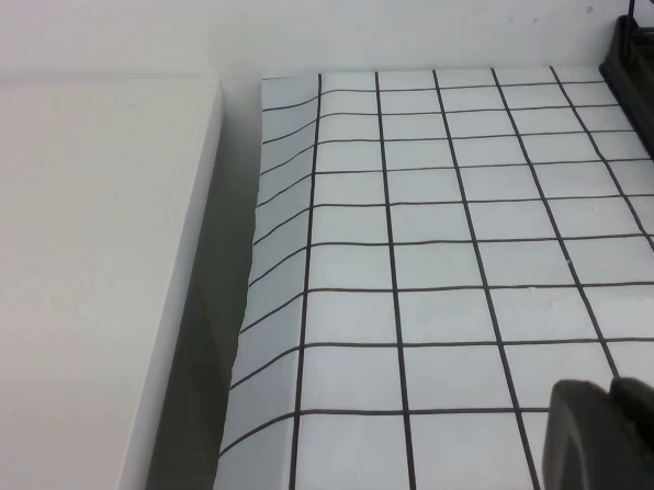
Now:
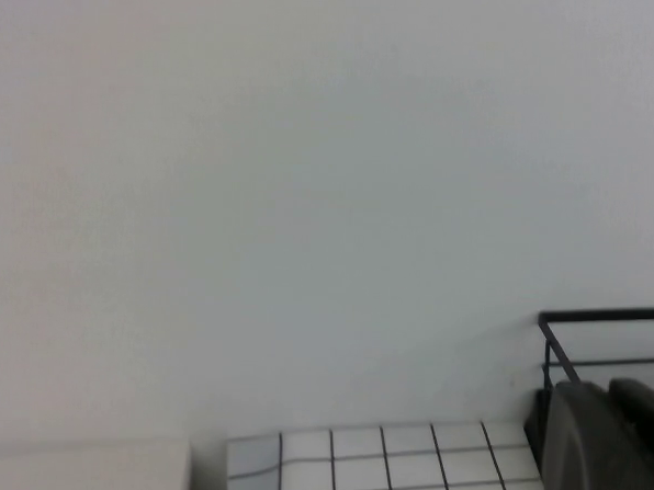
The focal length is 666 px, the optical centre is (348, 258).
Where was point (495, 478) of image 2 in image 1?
[563, 106]
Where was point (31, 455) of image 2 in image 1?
[51, 88]
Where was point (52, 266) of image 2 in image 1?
out of view
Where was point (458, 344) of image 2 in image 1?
out of view
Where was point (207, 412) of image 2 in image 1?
[239, 38]
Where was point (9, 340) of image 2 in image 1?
out of view
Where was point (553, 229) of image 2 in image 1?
out of view
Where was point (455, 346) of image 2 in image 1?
out of view
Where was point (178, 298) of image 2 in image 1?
out of view
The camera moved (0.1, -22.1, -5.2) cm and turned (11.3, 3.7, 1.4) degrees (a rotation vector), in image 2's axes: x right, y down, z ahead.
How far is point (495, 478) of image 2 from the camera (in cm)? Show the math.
Match in image 1: (563, 106)
Lens distortion: small
Corrected for the turn = (563, 106) rotated by (-11.3, -3.7, -1.4) degrees = (510, 237)
Disparity in y = 237 - 478 = -241 px
Pixels from centre = 237 - 258 = -21 px
Depth = (focal length * move down - pixels from centre * move ahead) / disparity = (666 * (-22.1) - (-21) * (-5.2)) / (-241) = (-14718.6 - 109.2) / (-241) = -14827.8 / (-241) = 61.5 cm
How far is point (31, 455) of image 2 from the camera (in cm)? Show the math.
Match in image 1: (51, 88)
Lens distortion: small
Corrected for the turn = (51, 88) rotated by (-11.3, -3.7, -1.4) degrees = (5, 228)
Disparity in y = 228 - 455 = -227 px
Pixels from centre = 228 - 258 = -30 px
Depth = (focal length * move down - pixels from centre * move ahead) / disparity = (666 * (-22.1) - (-30) * (-5.2)) / (-227) = (-14718.6 - 156) / (-227) = -14874.6 / (-227) = 65.5 cm
